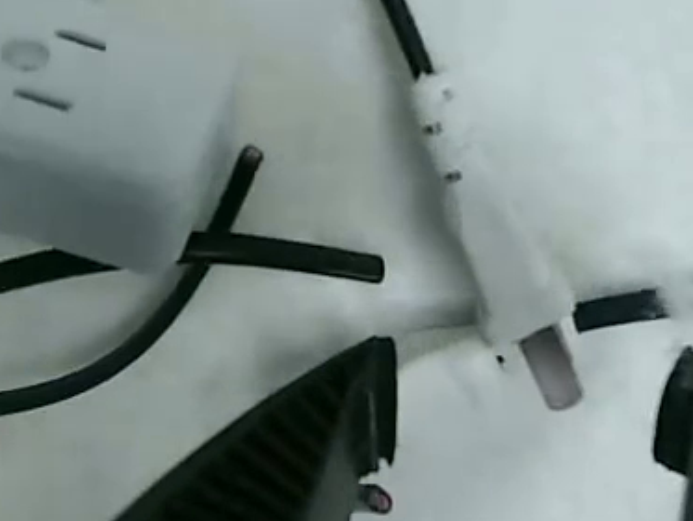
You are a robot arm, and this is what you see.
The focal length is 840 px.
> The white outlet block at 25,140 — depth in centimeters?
around 10.3 cm
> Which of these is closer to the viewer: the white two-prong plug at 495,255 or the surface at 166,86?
the surface at 166,86
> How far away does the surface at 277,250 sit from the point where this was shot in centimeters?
around 13.0 cm
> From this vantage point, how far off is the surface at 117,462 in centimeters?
around 17.1 cm
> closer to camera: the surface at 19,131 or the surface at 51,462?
the surface at 19,131
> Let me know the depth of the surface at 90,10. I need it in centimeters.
around 11.9 cm
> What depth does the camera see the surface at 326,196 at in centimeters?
around 13.6 cm
